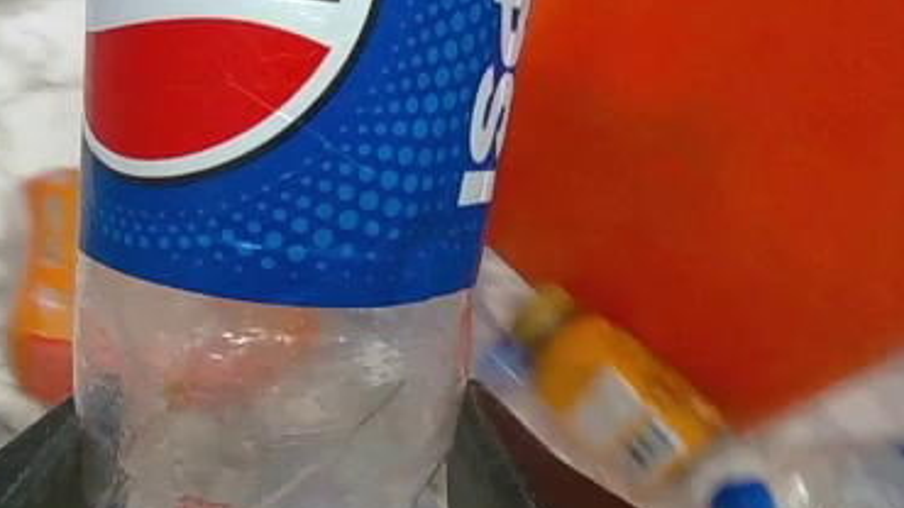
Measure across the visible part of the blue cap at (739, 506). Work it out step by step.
True size ~ 3.0 cm
Edges: (712, 506), (775, 506)
Size in the image = 775 - 712 = 63 px
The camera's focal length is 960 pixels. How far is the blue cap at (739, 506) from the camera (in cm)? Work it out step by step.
Depth = focal length * true size / size in the image = 960 * 3.0 / 63 = 45.7 cm
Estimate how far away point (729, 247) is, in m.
0.433
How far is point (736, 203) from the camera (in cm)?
41.7
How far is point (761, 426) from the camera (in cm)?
53.6
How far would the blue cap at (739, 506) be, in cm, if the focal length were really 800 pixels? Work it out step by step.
Depth = focal length * true size / size in the image = 800 * 3.0 / 63 = 38.1 cm
